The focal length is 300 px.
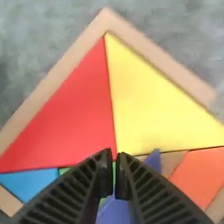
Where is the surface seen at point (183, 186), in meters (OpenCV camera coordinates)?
(0.037, 0.039, 0.155)

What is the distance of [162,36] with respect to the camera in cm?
17.4

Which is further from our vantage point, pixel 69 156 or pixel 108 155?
pixel 69 156

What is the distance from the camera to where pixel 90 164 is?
0.379ft

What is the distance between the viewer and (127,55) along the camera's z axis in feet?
0.538

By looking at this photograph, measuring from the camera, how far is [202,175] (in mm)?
155

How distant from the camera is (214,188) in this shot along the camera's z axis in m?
0.154

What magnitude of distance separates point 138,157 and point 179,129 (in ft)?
0.086

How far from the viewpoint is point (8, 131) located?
0.164m

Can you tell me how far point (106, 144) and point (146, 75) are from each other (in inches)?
1.68

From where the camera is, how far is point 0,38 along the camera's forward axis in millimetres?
178

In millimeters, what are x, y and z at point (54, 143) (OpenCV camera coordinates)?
(-30, 16, 160)

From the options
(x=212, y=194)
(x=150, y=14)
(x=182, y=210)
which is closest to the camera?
(x=182, y=210)

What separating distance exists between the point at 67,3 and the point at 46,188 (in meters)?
0.118

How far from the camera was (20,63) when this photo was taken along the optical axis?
0.176 meters

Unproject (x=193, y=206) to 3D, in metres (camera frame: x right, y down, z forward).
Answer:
(0.026, 0.030, 0.093)

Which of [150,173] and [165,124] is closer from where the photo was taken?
[150,173]

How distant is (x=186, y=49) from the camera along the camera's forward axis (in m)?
0.172

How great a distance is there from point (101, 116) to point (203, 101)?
5.6 centimetres

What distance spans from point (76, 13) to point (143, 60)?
0.049 meters

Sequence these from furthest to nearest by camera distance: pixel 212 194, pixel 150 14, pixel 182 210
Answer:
1. pixel 150 14
2. pixel 212 194
3. pixel 182 210

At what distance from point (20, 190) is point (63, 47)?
81 mm

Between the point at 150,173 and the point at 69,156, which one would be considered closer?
the point at 150,173
